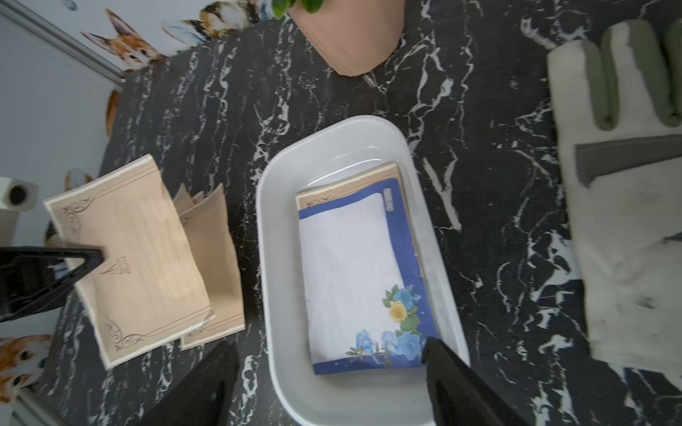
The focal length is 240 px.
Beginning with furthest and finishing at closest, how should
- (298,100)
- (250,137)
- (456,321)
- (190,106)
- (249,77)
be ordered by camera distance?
1. (190,106)
2. (249,77)
3. (250,137)
4. (298,100)
5. (456,321)

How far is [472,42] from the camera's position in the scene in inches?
10.34

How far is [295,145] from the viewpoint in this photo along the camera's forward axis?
0.25 metres

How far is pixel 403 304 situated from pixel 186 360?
1.065 feet

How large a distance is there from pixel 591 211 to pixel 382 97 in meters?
0.22

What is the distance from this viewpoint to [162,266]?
10.33 inches

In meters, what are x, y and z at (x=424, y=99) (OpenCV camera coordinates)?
(0.107, -0.125, 0.273)

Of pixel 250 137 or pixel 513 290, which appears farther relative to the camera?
pixel 250 137

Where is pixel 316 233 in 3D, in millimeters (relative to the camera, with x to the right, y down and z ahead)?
(-17, 19, 281)

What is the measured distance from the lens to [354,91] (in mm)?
315

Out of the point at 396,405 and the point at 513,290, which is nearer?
the point at 396,405

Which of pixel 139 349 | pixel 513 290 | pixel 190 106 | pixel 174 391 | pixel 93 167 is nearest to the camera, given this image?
pixel 174 391

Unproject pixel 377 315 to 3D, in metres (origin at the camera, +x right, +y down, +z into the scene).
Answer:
(0.046, 0.093, 0.238)

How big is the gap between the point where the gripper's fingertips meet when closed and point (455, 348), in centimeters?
11.5

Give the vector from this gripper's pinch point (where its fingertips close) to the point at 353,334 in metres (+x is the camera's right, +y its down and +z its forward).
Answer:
(0.023, 0.063, 0.148)

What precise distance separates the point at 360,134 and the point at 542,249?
187 millimetres

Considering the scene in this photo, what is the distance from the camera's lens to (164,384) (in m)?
0.35

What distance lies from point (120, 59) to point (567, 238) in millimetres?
900

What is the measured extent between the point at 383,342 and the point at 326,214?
13.8 centimetres

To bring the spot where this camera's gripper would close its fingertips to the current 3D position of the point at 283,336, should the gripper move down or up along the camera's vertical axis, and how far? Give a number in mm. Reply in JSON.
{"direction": "down", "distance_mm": 58}

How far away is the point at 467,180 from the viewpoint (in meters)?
0.24

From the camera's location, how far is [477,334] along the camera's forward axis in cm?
21.1

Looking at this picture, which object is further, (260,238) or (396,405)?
(260,238)

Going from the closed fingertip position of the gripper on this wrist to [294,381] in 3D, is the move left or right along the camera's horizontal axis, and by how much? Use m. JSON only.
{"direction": "left", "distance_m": 0.034}

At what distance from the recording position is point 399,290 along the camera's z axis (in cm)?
23.3

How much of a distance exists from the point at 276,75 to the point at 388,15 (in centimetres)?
20.2

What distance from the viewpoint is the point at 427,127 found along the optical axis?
0.27 m
